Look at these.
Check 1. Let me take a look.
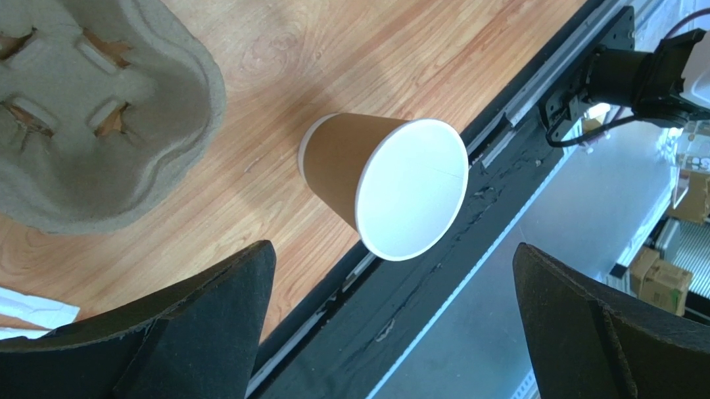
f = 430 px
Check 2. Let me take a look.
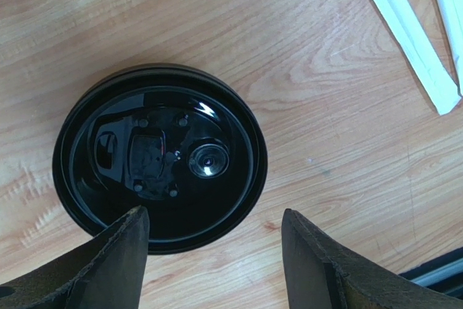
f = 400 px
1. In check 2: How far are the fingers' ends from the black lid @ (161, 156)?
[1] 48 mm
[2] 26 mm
[1]
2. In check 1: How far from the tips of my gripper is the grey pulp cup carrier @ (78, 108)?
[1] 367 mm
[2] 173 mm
[2]
